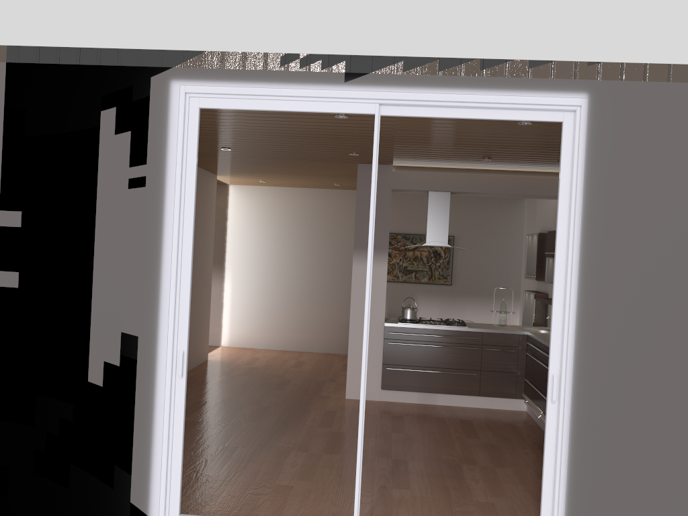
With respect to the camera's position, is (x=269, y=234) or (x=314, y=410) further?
(x=269, y=234)

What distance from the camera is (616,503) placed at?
3279mm

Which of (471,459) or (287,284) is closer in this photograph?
(471,459)

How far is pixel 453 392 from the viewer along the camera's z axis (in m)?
6.68

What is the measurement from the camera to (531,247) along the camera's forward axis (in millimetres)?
7729

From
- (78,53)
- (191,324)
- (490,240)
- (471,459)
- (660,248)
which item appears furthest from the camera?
(490,240)

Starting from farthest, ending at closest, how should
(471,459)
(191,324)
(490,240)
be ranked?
1. (490,240)
2. (191,324)
3. (471,459)

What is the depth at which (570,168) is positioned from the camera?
11.0 feet

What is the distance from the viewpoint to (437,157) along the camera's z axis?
20.0 feet

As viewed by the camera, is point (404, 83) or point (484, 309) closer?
point (404, 83)

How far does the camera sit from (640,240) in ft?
10.7

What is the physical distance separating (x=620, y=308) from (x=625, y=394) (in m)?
0.47

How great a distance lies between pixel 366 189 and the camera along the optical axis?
682 cm

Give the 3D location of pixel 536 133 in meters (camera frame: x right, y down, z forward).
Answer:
(1.52, -0.99, 4.71)

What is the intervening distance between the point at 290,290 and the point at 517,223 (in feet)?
12.6

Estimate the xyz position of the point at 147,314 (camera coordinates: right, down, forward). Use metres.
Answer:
(-1.14, 0.33, 3.47)

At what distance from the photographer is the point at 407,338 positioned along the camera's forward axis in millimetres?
6717

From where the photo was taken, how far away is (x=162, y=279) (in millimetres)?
3461

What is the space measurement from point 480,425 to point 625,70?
389 cm

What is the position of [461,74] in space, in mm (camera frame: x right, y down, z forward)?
(654, -1026, 3325)

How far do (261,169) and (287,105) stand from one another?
444 cm

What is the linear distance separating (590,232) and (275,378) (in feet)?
17.2

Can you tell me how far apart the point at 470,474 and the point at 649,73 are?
3.12 meters
